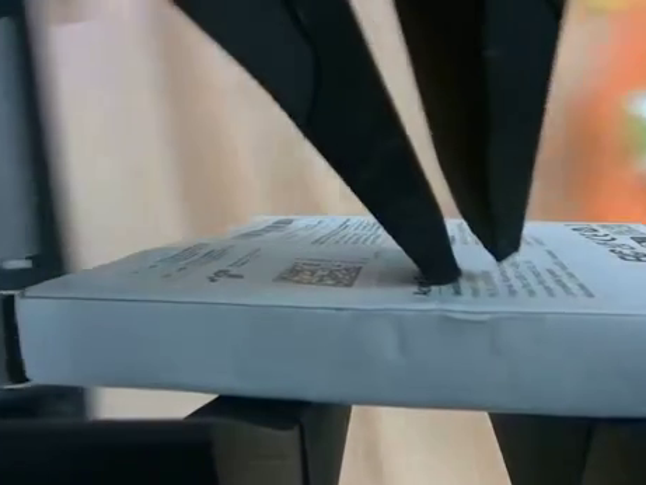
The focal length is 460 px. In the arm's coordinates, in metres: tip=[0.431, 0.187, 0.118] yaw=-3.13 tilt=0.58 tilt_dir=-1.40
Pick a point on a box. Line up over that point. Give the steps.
Box: at (618, 324)
Where the gripper would land: (426, 330)
Gap right in the picture ≈ 0.023 m
Gap up in the picture ≈ -0.002 m
Picture right, in the arm's axes = (cos(yaw), sin(yaw)) = (cos(-3.13), sin(-3.13)) = (-1.000, -0.012)
Picture up, in the arm's axes = (-sin(yaw), cos(yaw)) = (0.012, -1.000)
Move = gap right * picture right + gap up * picture up = 0.023 * (-1.000, -0.012) + (-0.002) * (0.012, -1.000) = (-0.023, 0.002) m
Target = tip + move = (0.431, 0.187) + (-0.023, 0.002) = (0.408, 0.189) m
Distance to move = sqrt((-0.023)^2 + 0.002^2) = 0.023 m
Already lined up (within 0.02 m)? 0.023 >= 0.02, so no
